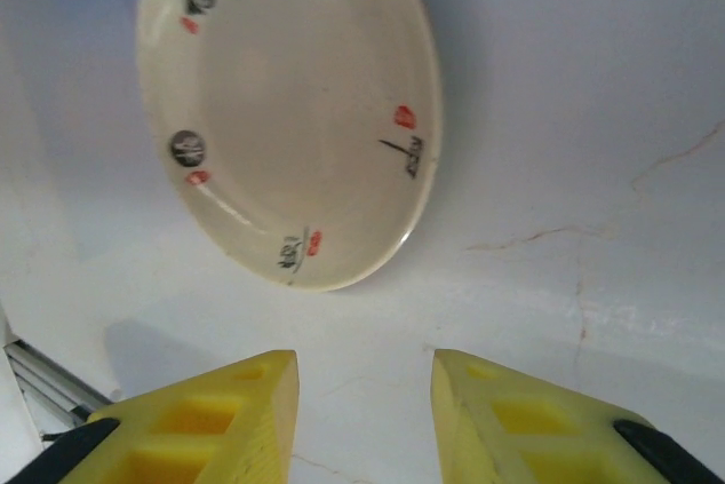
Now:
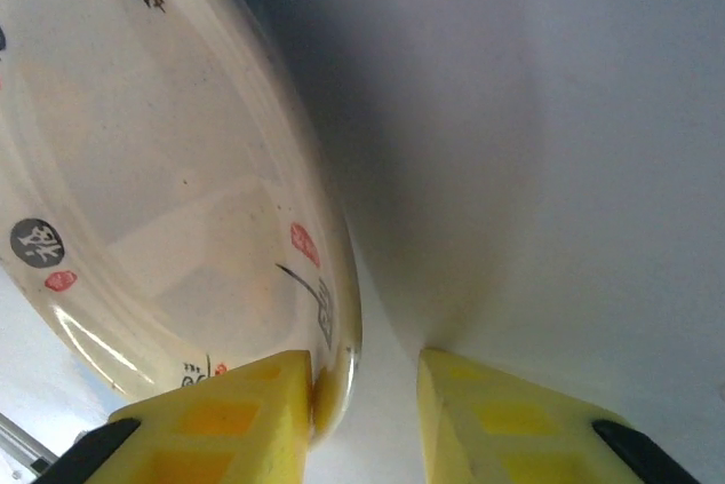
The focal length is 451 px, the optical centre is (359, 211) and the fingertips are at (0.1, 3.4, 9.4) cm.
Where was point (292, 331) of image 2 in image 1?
[380, 189]
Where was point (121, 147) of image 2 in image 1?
[281, 70]
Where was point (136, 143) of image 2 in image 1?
[294, 67]
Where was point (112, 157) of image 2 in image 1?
[272, 77]
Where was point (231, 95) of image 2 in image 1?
[375, 30]
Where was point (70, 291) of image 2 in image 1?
[202, 185]
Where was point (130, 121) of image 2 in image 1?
[293, 52]
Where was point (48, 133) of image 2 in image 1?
[224, 64]
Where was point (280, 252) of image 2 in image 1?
[382, 130]
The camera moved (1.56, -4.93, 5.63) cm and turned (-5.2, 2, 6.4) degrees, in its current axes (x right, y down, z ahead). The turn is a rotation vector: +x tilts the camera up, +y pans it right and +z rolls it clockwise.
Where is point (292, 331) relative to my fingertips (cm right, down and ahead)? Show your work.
Same point in image 1: (380, 189)
Lens distortion: small
With the camera's turn undone = (380, 189) rotated by (5.2, -2, -6.4) degrees = (359, 146)
Parallax in y = 146 − 331 = -185 px
Pixels from centre = 146 − 211 = -65 px
Depth = (focal length × move down − pixels from centre × move ahead) ÷ parallax = (451 × (-4.93) − (-65) × 5.63) ÷ (-185) = (-2223.43 − (-365.95)) ÷ (-185) = -1857.48 ÷ (-185) = 10.0 cm
Right of the camera = (x − centre x) × depth ÷ focal length = (292 − 359) × 10.0 ÷ 451 = -1.5 cm
Down from the camera = (y − centre y) × depth ÷ focal length = (331 − 211) × 10.0 ÷ 451 = 2.7 cm
Offset = (right, down, depth) − fingertips = (-1.5, 2.7, 10.0) − (0.1, 3.4, 9.4) = (-1.6, -0.7, 0.6) cm
Between the fingers? maybe
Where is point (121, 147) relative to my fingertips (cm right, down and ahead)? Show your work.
Same point in image 1: (281, 70)
Lens distortion: small
With the camera's turn undone = (281, 70) rotated by (5.2, -2, -6.4) degrees = (244, 33)
Parallax in x = 244 − 121 = 123 px
Pixels from centre = 244 − 359 = -115 px
Depth = (focal length × move right − pixels from centre × move ahead) ÷ parallax = (451 × 1.56 − (-115) × 5.63) ÷ 123 = (703.56 − (-647.45)) ÷ 123 = 1351.01 ÷ 123 = 11.0 cm
Right of the camera = (x − centre x) × depth ÷ focal length = (121 − 359) × 11.0 ÷ 451 = -5.8 cm
Down from the camera = (y − centre y) × depth ÷ focal length = (147 − 211) × 11.0 ÷ 451 = -1.6 cm
Offset = (right, down, depth) − fingertips = (-5.8, -1.6, 11.0) − (0.1, 3.4, 9.4) = (-5.9, -5.0, 1.6) cm
Between the fingers? no
